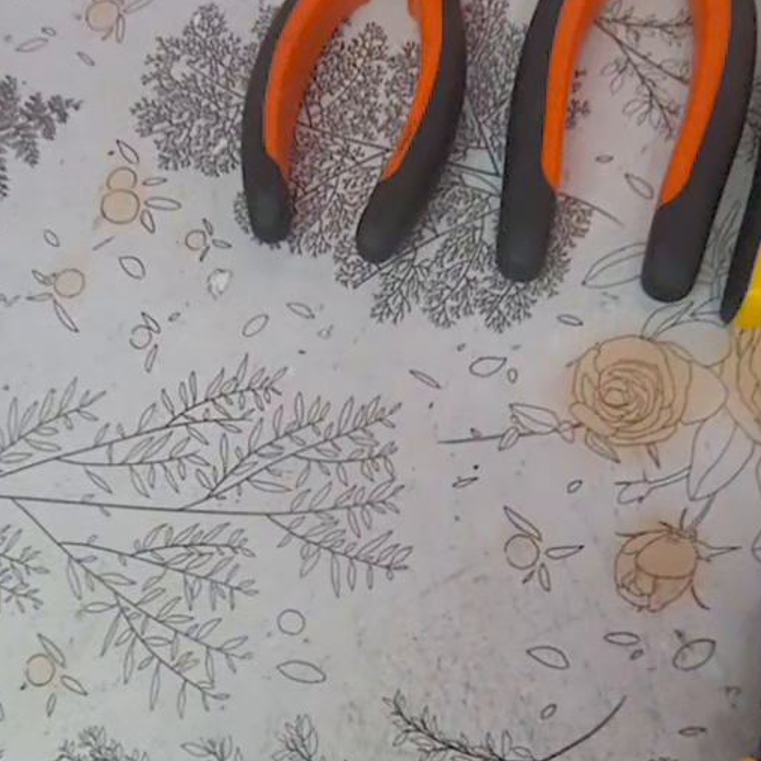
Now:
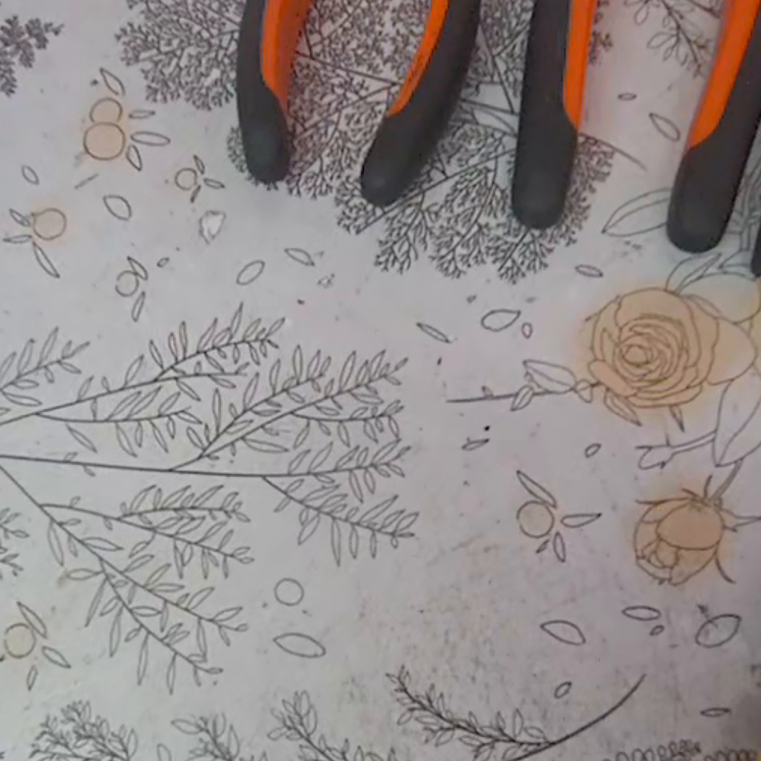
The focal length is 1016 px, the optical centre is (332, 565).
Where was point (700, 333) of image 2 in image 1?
[674, 376]
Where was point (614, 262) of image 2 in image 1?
[593, 311]
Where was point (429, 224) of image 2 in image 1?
[421, 279]
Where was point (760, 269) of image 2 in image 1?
[729, 317]
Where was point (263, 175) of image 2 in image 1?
[267, 235]
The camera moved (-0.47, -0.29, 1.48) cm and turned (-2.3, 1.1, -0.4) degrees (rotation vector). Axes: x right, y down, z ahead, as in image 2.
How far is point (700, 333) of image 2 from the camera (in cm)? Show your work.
In image 1: (674, 376)
Lens distortion: small, but non-square pixels can throw off triangulation
Estimated depth ≈ 22.2 cm
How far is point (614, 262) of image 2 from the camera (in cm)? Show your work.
In image 1: (593, 311)
Lens distortion: small, but non-square pixels can throw off triangulation
Estimated depth ≈ 22.9 cm
